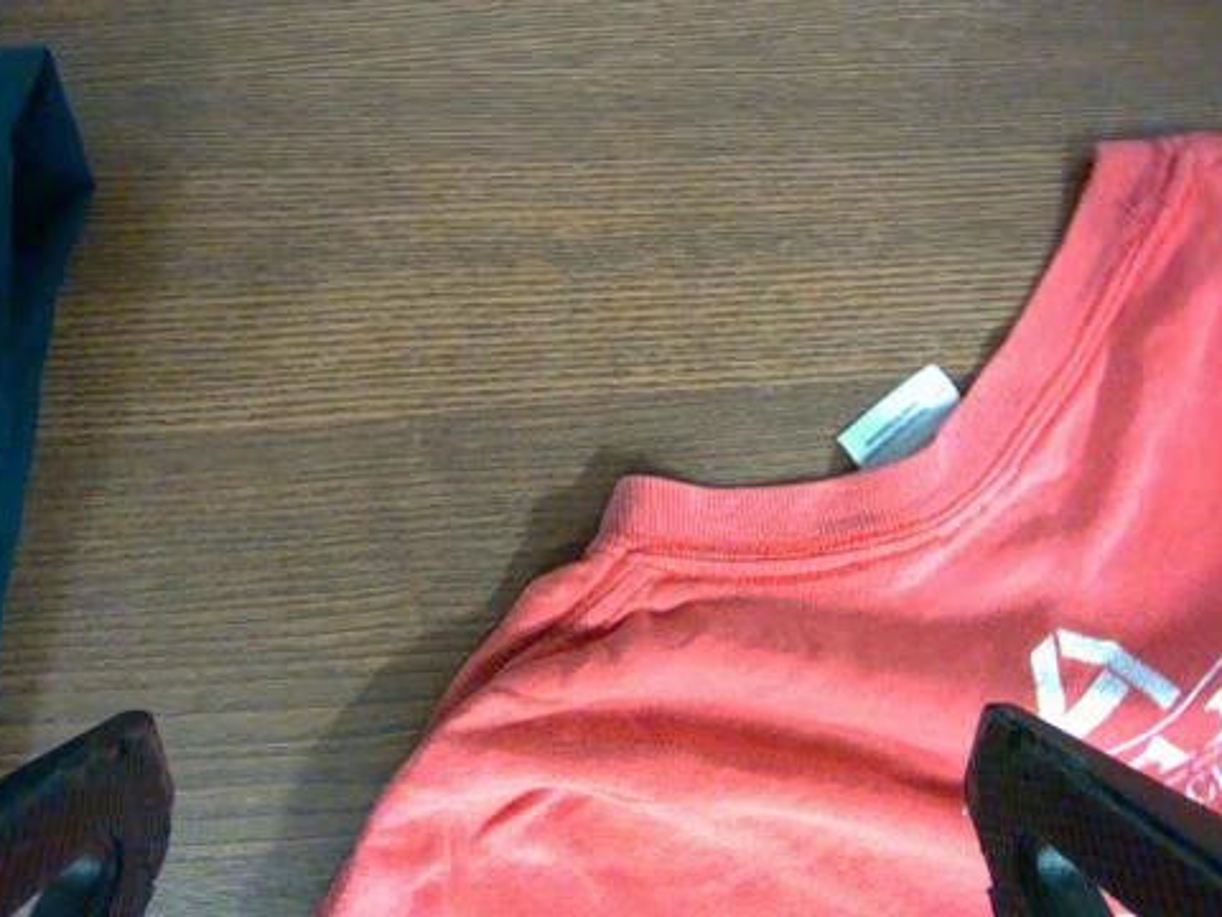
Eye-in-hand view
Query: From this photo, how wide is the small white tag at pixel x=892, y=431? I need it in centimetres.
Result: 1.7 cm.
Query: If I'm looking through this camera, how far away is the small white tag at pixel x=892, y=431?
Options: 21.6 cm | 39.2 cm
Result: 21.6 cm
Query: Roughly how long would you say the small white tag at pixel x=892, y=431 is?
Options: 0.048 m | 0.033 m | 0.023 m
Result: 0.033 m
